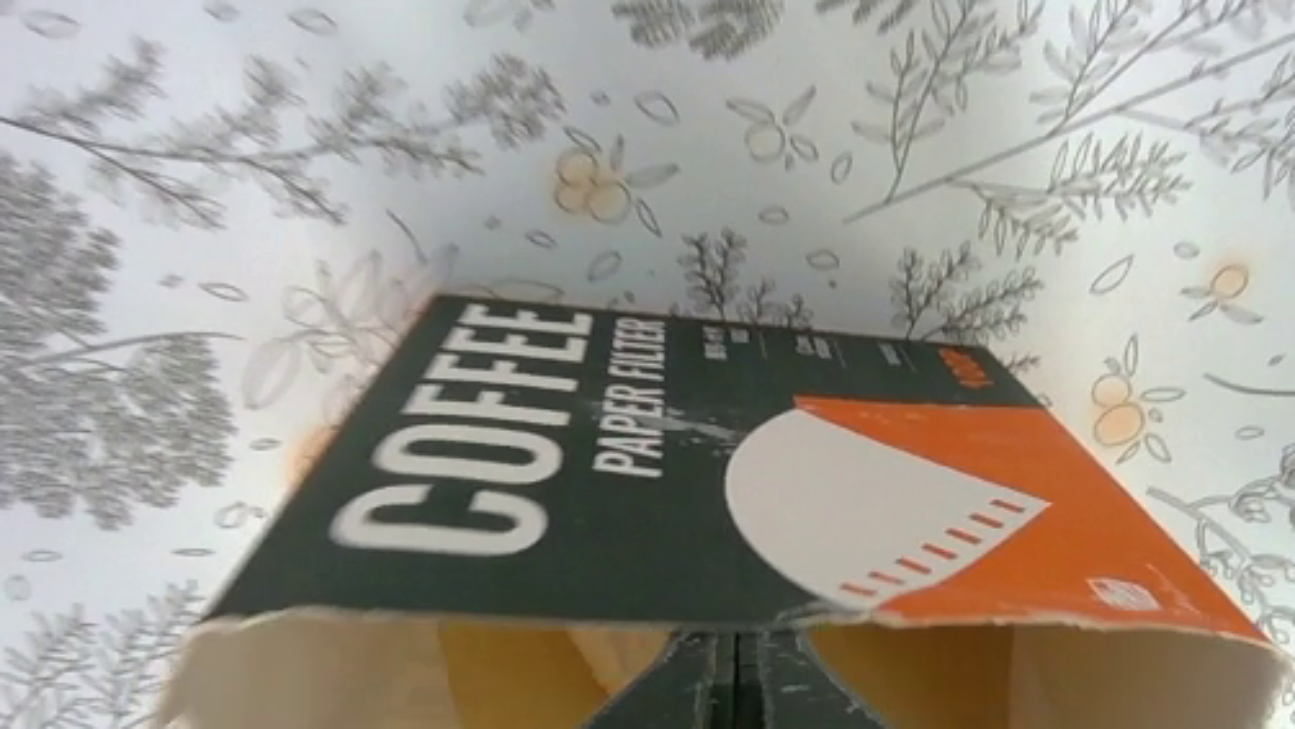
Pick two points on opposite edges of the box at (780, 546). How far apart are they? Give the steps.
Real size ≈ 13.0 cm
Edge pixels: (268, 531), (1187, 559)
Apparent size = √((1187 − 268)² + (559 − 531)²) = 919 px
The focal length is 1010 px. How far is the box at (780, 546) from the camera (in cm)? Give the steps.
Depth = focal length × real size ÷ apparent size = 1010 × 13.0 ÷ 919 = 14.3 cm
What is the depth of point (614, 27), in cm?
20.8
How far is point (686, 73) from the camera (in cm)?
21.3
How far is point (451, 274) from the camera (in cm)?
22.7
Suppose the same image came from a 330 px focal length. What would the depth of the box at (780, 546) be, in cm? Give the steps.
Depth = focal length × real size ÷ apparent size = 330 × 13.0 ÷ 919 = 4.7 cm
